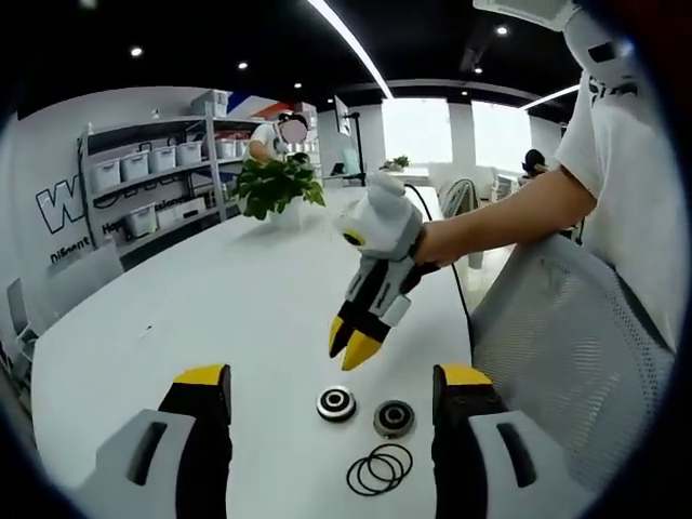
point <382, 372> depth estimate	0.26 meters
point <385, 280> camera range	0.23 meters
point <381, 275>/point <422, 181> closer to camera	Point <381, 275>
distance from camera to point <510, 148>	4.01 meters
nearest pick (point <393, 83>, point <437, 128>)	Point <393, 83>
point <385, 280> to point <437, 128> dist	5.95 meters
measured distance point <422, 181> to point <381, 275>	4.17 meters
